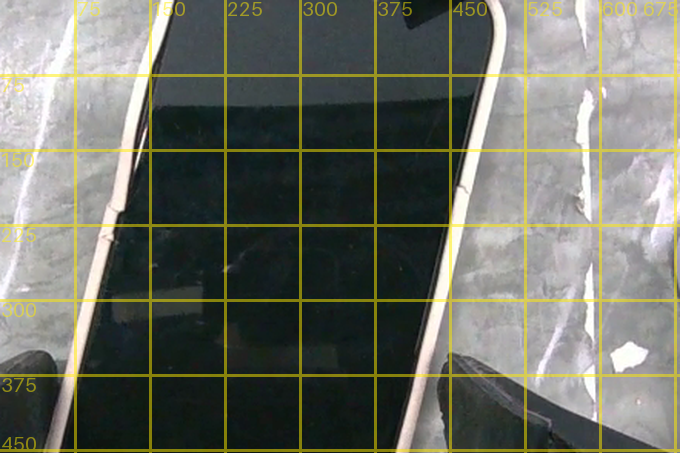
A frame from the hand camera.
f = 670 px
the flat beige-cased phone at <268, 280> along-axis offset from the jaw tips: 1.7cm
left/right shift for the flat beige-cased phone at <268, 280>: 0.5cm to the right
